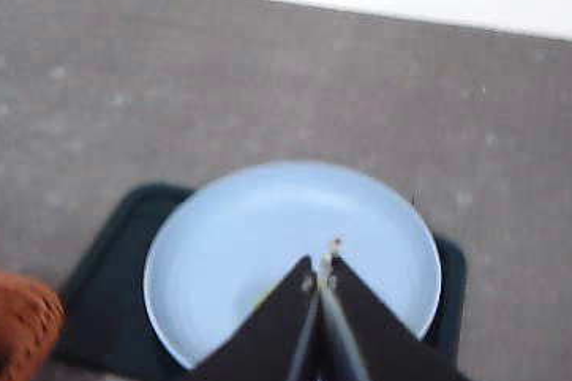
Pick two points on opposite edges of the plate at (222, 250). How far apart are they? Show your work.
Actual span ≈ 19.7 cm
Edges: (144, 277), (432, 237)
Apparent span = √((432 − 144)² + (277 − 237)²) = 291 px
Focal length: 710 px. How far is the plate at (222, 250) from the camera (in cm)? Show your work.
Depth = focal length × actual span ÷ apparent span = 710 × 19.7 ÷ 291 = 48.1 cm
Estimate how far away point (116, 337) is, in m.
0.464
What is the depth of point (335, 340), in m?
0.105
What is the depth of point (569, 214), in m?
0.565
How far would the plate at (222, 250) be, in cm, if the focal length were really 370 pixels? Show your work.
Depth = focal length × actual span ÷ apparent span = 370 × 19.7 ÷ 291 = 25.0 cm
